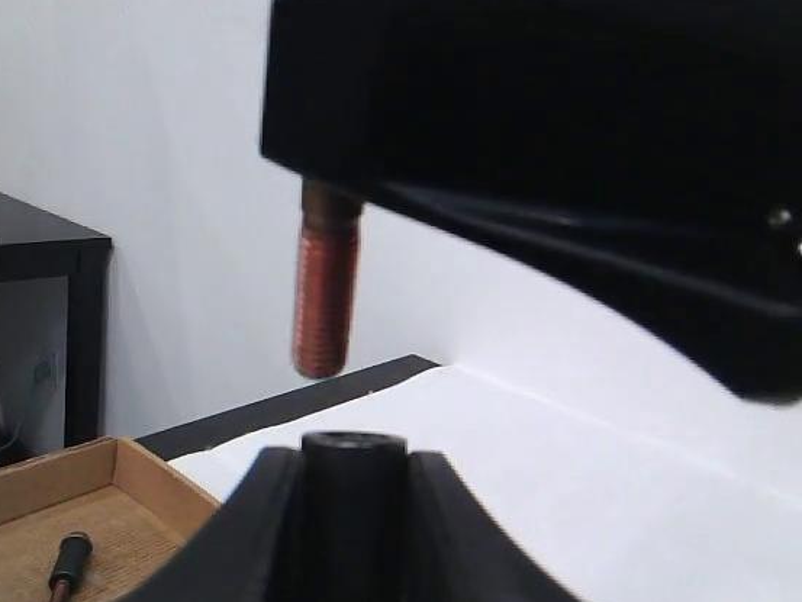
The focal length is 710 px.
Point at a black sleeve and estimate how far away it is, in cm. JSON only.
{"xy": [350, 553], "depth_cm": 10.4}
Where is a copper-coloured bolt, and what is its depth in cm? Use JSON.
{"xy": [325, 306], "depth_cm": 10.5}
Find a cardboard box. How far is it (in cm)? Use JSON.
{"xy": [19, 488], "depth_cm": 51.2}
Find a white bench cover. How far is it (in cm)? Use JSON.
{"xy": [627, 473], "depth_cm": 68.0}
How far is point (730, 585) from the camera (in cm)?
52.9
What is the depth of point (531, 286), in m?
0.832
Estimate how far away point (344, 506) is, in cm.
10.5
